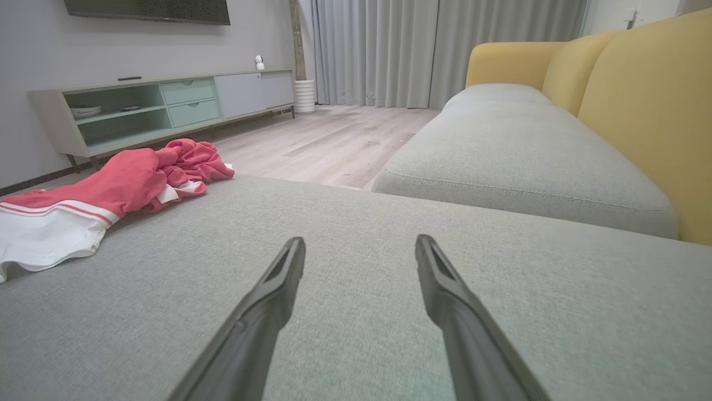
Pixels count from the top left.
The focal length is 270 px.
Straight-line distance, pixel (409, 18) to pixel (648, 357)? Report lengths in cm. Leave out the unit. 392.8
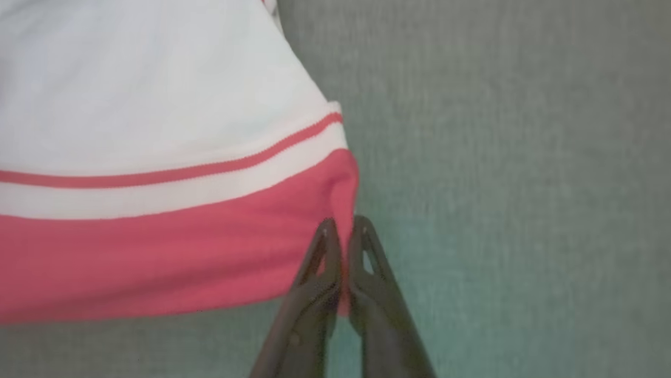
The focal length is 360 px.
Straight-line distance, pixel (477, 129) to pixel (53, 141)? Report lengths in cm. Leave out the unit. 15.6
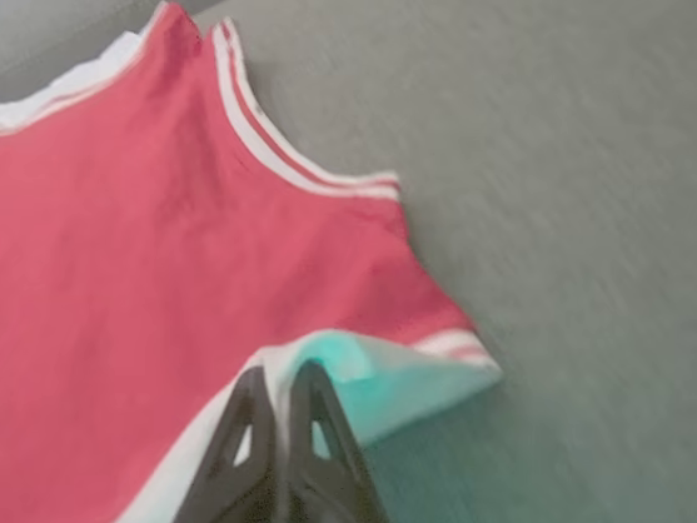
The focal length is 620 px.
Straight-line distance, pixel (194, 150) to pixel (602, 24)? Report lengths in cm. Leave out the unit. 17.3
